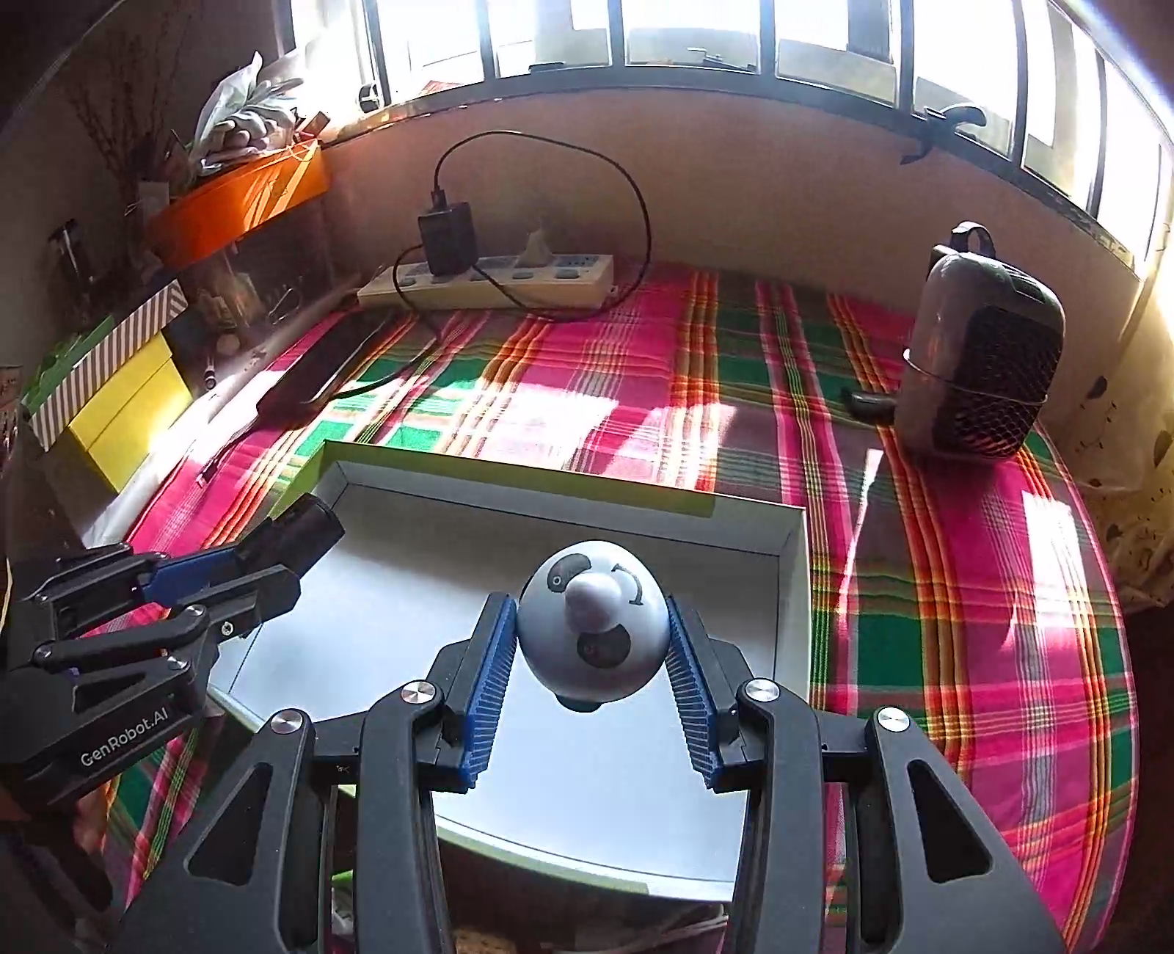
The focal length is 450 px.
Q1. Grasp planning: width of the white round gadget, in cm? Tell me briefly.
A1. About 3.9 cm across.

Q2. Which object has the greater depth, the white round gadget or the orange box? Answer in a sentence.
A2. The orange box lies farther out.

